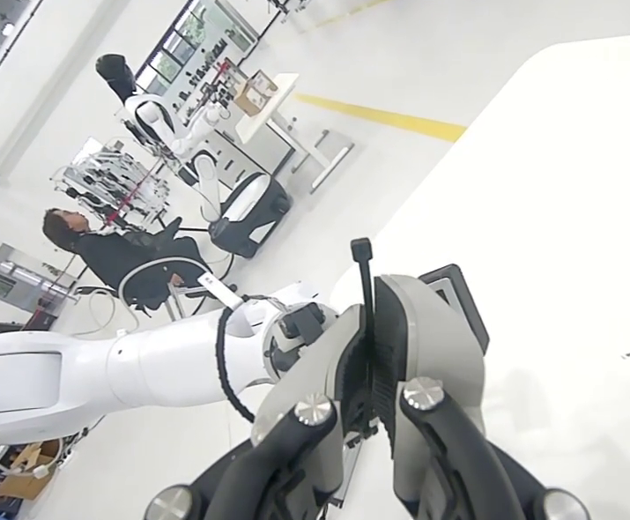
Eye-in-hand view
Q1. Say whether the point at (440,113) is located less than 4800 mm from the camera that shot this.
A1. yes

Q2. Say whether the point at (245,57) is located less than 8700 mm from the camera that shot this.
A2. yes

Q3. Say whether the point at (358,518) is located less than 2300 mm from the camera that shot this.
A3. yes

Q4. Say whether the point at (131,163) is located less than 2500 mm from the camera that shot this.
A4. no

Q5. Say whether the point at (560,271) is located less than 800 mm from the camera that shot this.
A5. yes

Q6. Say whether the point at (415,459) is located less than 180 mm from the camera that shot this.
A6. yes

